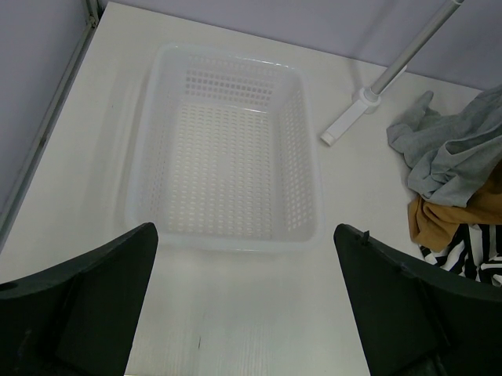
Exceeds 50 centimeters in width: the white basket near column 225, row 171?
no

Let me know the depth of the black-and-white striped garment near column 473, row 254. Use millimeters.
536 millimeters

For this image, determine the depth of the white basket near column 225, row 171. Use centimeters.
54.2 centimeters

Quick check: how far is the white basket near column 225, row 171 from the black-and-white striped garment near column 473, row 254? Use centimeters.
46.4 centimeters

